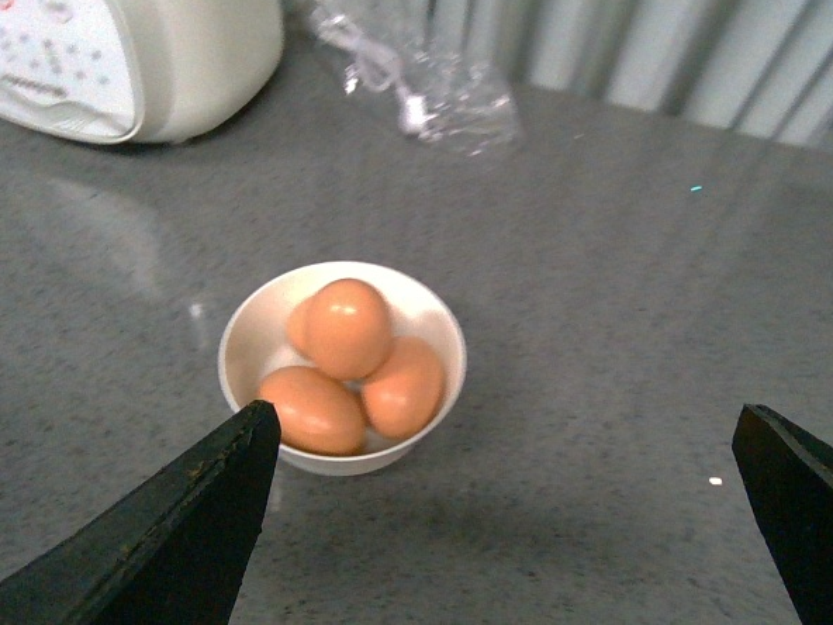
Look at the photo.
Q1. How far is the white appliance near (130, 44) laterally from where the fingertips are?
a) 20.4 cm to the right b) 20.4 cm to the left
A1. b) 20.4 cm to the left

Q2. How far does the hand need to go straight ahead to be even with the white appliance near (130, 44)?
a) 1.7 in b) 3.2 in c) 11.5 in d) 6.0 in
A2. c) 11.5 in

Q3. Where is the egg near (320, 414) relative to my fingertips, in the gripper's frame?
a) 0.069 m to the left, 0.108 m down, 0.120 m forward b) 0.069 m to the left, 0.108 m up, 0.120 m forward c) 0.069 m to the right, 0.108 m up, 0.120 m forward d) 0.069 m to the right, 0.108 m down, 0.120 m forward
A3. a) 0.069 m to the left, 0.108 m down, 0.120 m forward

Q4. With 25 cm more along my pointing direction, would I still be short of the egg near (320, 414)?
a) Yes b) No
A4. b) No

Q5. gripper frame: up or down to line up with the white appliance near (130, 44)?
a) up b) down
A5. a) up

